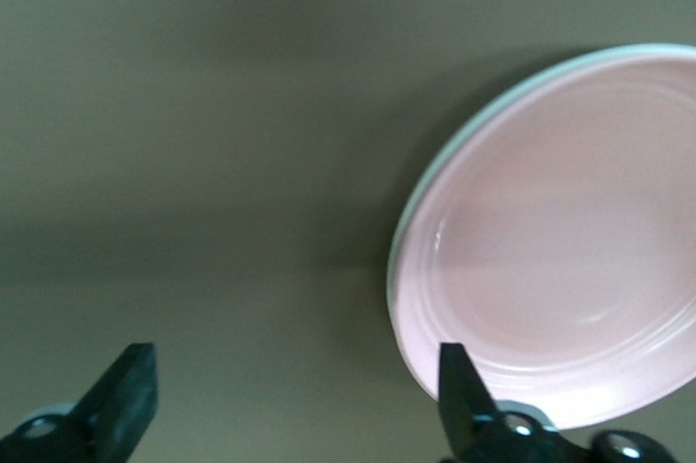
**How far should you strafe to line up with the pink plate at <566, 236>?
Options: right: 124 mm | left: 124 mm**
right: 124 mm

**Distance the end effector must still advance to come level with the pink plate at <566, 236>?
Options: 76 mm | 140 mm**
76 mm

